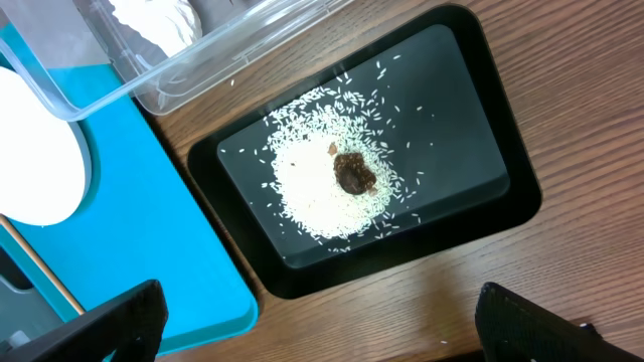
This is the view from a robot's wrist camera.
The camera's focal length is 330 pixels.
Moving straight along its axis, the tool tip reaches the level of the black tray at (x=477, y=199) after 0.202 m.
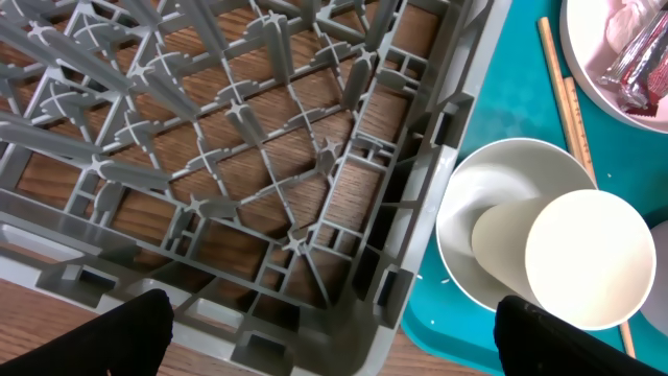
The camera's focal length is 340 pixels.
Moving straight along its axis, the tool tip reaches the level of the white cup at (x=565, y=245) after 0.081 m.
